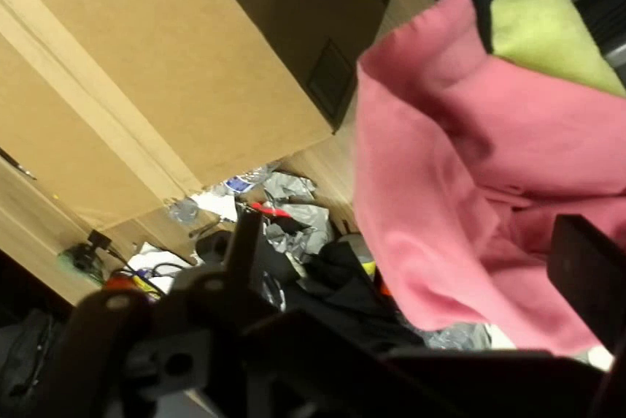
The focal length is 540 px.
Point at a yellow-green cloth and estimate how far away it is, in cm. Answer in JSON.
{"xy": [541, 39], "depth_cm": 22.1}
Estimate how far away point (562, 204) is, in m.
0.26
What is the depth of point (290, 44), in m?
0.41
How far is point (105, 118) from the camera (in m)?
0.48
